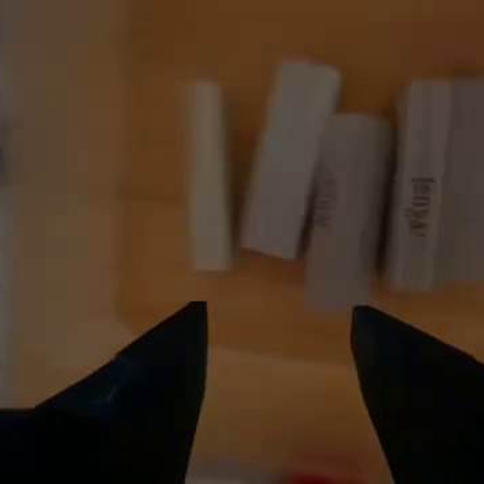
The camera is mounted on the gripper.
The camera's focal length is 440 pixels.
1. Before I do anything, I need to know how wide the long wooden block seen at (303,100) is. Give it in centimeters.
about 2.4 cm
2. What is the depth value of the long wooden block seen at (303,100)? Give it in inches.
about 6.6 in
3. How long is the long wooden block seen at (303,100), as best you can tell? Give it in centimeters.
about 7.6 cm
